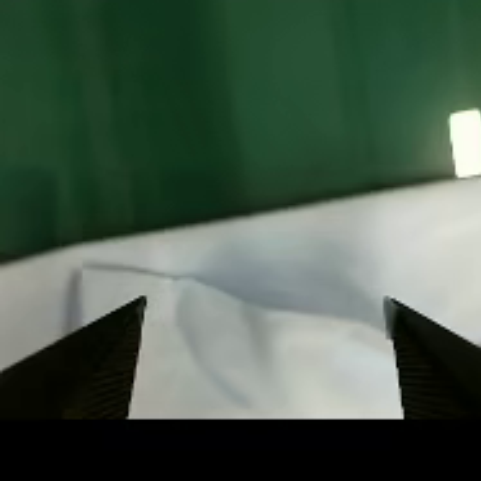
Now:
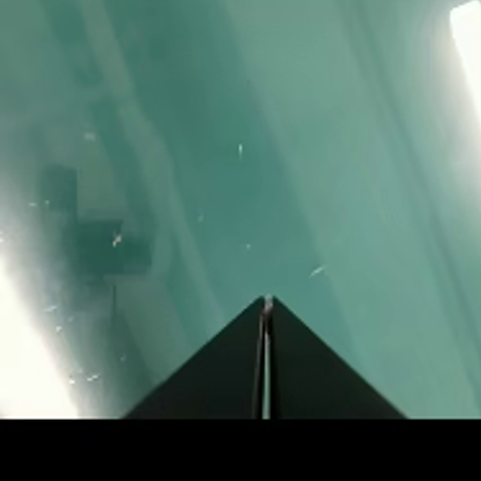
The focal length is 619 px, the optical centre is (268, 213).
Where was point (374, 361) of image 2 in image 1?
out of view
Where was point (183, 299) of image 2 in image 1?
out of view
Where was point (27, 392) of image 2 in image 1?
out of view
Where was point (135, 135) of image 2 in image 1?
out of view
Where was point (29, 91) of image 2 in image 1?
out of view
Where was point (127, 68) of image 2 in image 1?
out of view
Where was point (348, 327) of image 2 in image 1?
out of view
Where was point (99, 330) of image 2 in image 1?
out of view
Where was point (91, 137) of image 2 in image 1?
out of view
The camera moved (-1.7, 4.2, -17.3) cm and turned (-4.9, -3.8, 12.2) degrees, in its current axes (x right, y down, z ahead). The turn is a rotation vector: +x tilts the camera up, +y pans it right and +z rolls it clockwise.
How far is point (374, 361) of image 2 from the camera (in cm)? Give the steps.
Same point in image 1: out of view, so can't triangulate
Estimated depth ~ 43.8 cm
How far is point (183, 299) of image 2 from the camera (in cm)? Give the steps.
Same point in image 1: out of view, so can't triangulate
Estimated depth ~ 39.7 cm
